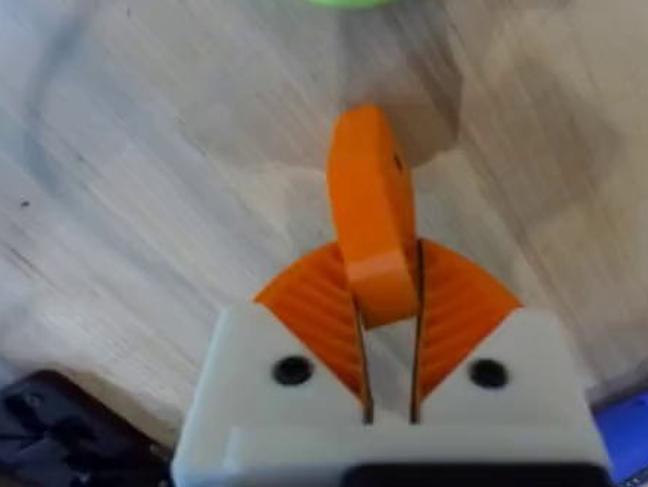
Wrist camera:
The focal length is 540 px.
**Question:** I want the one farther from the camera, pixel (387, 320) or pixel (102, 52). Answer in a sentence.
**Answer:** Pixel (102, 52) is further away.

**Question:** I'd like the distance from the camera to pixel (390, 371). Tell me briefly.
**Answer:** Roughly 30.6 cm from the viewpoint.

**Question:** Quick one: depth of pixel (66, 171)? Answer in a sentence.
**Answer:** It's about 24.1 cm away.

**Question:** Now find how far pixel (66, 171) is from pixel (102, 52). Answer in a sentence.
**Answer:** I get 5.6 cm.

**Question:** Tell me the distance between the camera and pixel (440, 61). Answer in a sentence.
**Answer:** I'd estimate 21.0 cm.

**Question:** Not the pixel distance, the real one: how far is pixel (512, 8) from pixel (200, 8)? Tell me briefly.
**Answer:** 11.8 cm or so.

**Question:** Report the point-to-point distance between pixel (387, 320) and pixel (440, 61). Answer in a sentence.
**Answer:** The distance is about 10.8 cm.

**Question:** Pixel (512, 8) is how far from the camera? Tell me briefly.
**Answer:** Around 19.8 cm.

